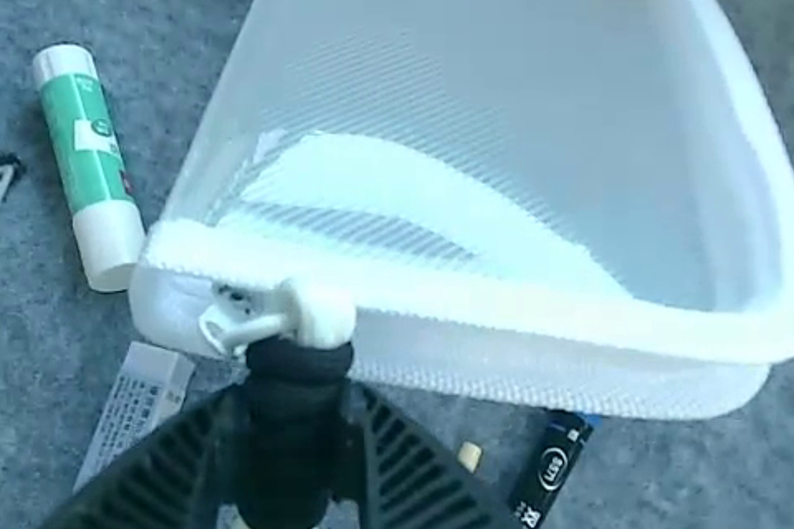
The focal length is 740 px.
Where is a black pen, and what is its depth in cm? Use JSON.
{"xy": [553, 470], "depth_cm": 20.3}
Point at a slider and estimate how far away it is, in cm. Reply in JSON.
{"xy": [290, 309], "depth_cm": 12.0}
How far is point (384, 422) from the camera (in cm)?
11.3
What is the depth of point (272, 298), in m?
0.126
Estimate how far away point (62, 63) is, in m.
0.241
